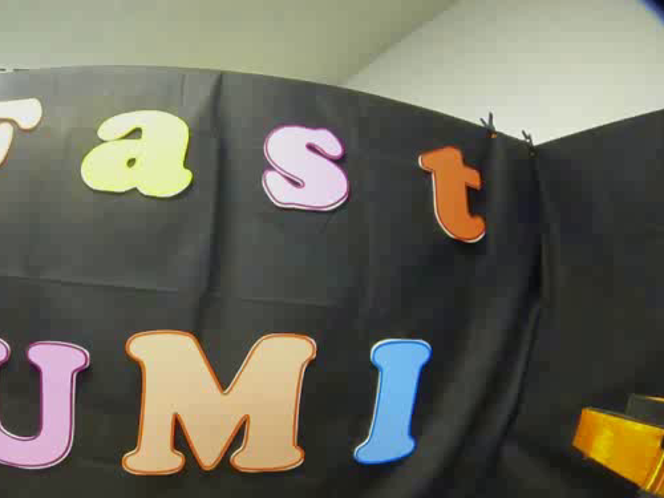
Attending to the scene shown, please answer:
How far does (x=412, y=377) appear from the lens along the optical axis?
0.84 metres

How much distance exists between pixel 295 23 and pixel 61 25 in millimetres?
1025

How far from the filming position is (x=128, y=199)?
732 millimetres

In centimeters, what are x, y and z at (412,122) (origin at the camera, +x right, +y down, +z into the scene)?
(23.4, -36.9, 106.1)

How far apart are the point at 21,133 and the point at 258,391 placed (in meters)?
0.77

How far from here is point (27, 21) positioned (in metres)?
1.18

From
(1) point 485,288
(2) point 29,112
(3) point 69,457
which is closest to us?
(3) point 69,457

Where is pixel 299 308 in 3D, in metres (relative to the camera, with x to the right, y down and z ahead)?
(-0.061, 0.128, 0.802)

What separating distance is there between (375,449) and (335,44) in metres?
1.97

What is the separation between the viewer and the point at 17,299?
1.966 ft

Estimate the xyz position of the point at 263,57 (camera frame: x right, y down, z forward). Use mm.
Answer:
(-227, -1067, 1894)

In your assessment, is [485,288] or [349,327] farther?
[485,288]

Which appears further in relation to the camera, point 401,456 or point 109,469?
point 401,456

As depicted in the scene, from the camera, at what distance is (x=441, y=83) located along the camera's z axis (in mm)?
1543

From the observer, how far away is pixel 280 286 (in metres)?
0.80

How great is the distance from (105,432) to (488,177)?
111.7 cm

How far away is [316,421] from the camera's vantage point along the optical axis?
758 millimetres

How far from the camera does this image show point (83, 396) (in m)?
0.60

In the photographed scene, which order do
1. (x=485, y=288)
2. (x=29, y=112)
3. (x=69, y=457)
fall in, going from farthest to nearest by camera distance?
(x=485, y=288) > (x=29, y=112) > (x=69, y=457)

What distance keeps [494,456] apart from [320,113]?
940mm

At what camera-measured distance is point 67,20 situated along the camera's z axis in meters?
1.29

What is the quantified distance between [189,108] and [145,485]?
0.88 meters

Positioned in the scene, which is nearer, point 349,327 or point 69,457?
point 69,457
